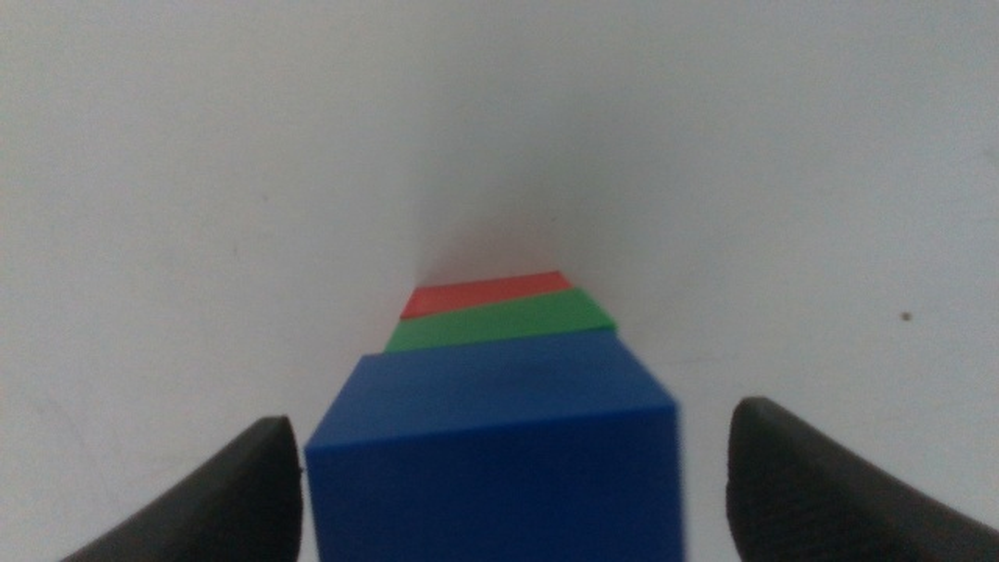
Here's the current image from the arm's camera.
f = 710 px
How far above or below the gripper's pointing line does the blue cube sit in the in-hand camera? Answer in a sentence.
The TCP, moving up or down in the tool frame to center on the blue cube, needs to go 0.003 metres up.

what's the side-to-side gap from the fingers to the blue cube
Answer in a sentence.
I need to move sideways to line up with the blue cube, and the move is 0.005 metres to the left.

